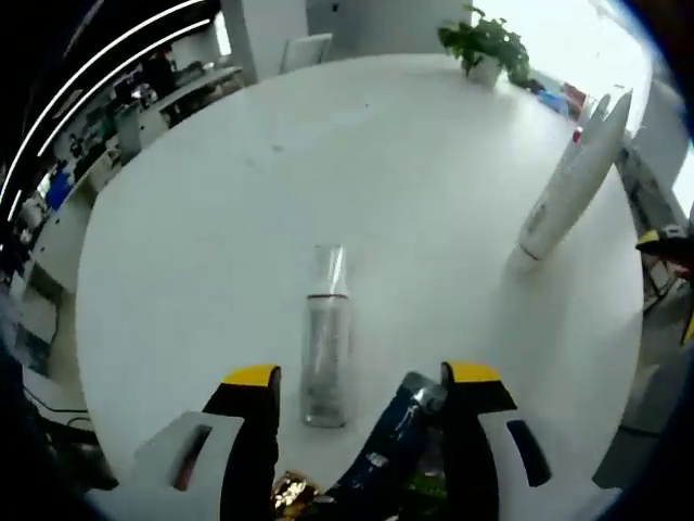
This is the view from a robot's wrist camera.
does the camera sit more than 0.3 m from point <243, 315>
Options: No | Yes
No
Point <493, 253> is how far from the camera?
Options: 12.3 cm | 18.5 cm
18.5 cm
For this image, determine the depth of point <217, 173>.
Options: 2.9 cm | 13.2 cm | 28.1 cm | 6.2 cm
28.1 cm
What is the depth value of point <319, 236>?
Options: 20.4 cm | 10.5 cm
20.4 cm
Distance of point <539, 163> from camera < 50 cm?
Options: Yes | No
Yes
